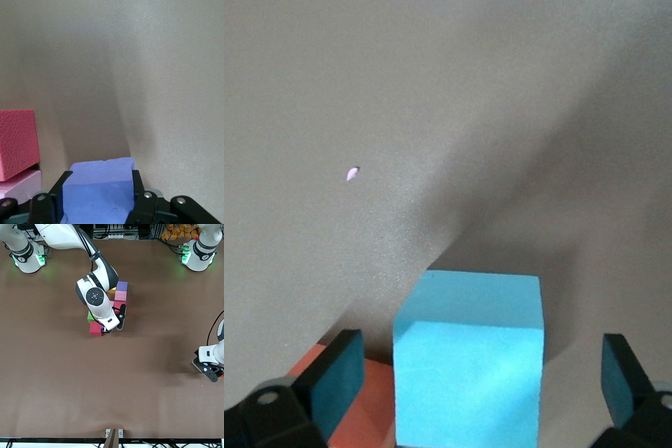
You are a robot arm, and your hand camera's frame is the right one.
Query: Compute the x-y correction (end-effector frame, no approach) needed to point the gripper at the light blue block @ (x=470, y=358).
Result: Left by 0.5 centimeters, then down by 0.2 centimeters
